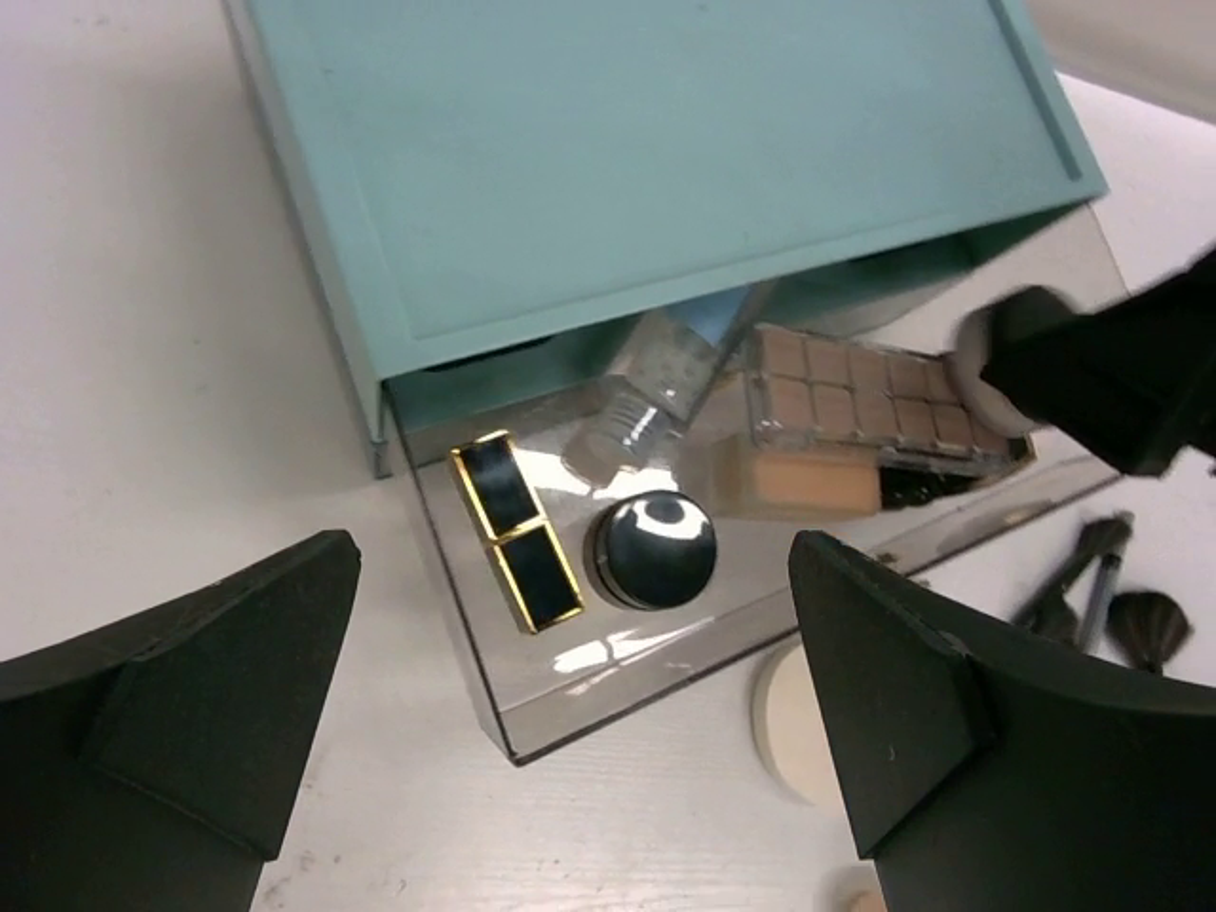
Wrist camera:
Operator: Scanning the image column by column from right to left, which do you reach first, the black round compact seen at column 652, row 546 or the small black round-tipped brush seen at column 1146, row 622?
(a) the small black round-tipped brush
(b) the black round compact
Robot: (a) the small black round-tipped brush
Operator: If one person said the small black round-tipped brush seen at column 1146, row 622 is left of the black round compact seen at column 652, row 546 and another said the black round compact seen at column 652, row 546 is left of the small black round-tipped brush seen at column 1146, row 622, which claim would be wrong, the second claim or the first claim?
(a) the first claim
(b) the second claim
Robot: (a) the first claim
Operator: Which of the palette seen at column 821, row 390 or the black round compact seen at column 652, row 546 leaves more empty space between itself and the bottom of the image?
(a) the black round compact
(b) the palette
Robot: (b) the palette
